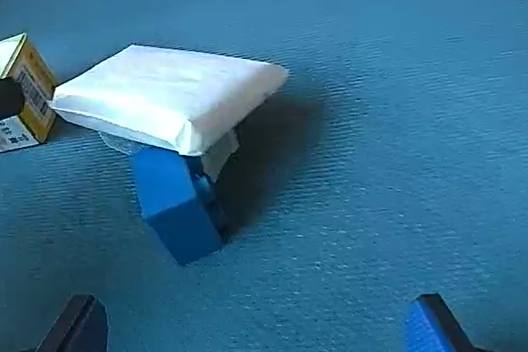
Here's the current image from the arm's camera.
If you crop this photo a little at a time from the top edge, which of the white tissue pack or the blue block seen at (177, 203) gets cut off first?
Answer: the white tissue pack
Suppose a haze effect is added that grows stronger toward the bottom of the picture; which of the white tissue pack or the blue block seen at (177, 203) looks hazier?
Answer: the blue block
